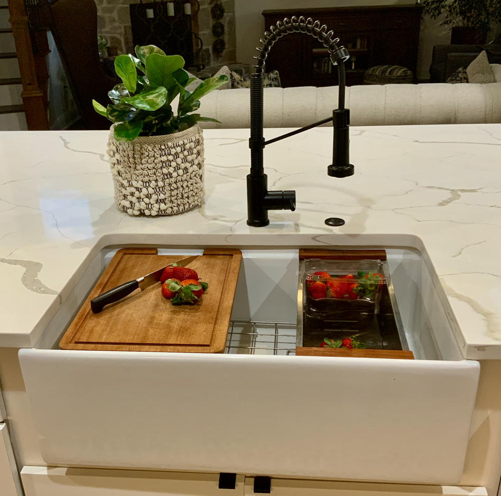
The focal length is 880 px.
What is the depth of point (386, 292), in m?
1.95
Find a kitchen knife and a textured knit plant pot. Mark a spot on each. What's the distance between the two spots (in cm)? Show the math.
Kitchen knife: pixel (133, 286), depth ≈ 186.5 cm
Textured knit plant pot: pixel (158, 173), depth ≈ 203.8 cm
Offset across the image ≈ 25.6 cm
Depth offset = 203.8 − 186.5 = 17.3 cm
Total distance = √(offset across the image² + depth offset²) = √(25.6² + 17.3²) = 30.9 cm
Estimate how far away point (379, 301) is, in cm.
196.6
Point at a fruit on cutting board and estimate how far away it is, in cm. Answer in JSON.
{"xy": [178, 273], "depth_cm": 188.8}
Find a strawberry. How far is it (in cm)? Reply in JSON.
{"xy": [189, 291], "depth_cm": 182.5}
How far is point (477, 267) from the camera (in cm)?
182.8
